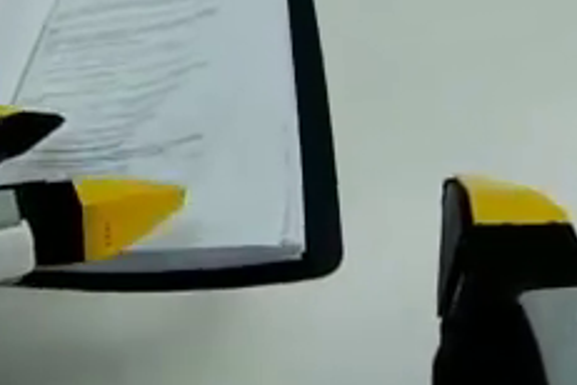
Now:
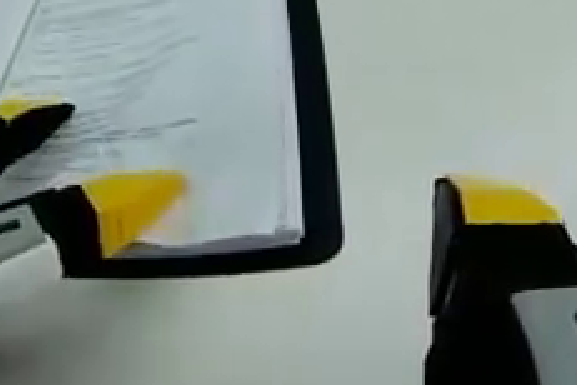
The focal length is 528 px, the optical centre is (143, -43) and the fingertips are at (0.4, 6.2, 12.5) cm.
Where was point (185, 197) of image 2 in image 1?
[186, 208]
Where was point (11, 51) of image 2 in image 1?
[21, 70]
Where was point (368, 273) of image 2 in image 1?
[367, 284]
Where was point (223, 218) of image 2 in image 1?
[226, 230]
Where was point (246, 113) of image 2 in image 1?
[250, 132]
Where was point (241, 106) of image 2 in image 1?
[245, 125]
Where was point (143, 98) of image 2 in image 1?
[153, 119]
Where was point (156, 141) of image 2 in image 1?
[162, 157]
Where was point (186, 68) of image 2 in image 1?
[194, 91]
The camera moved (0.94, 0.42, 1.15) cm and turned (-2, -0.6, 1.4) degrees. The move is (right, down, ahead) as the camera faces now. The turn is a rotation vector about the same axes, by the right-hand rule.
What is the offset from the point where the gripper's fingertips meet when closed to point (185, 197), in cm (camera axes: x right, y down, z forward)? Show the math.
Match in image 1: (186, 208)
Lens distortion: too large to triangulate
Depth ≈ 20.7 cm
Right of the camera ≈ 1.8 cm
Down from the camera ≈ 10.2 cm
From the fingertips = (right, down, depth) - fingertips = (1.8, 10.2, 20.7) - (0.4, 6.2, 12.5) = (1.4, 4.0, 8.2) cm
Would closing now pinch that exact spot? no
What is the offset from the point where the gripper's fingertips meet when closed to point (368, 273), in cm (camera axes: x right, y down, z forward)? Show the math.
Match in image 1: (367, 284)
Lens distortion: too large to triangulate
Depth ≈ 15.4 cm
Right of the camera ≈ 8.2 cm
Down from the camera ≈ 11.5 cm
From the fingertips = (right, down, depth) - fingertips = (8.2, 11.5, 15.4) - (0.4, 6.2, 12.5) = (7.8, 5.3, 2.9) cm
Would closing now pinch that exact spot? no
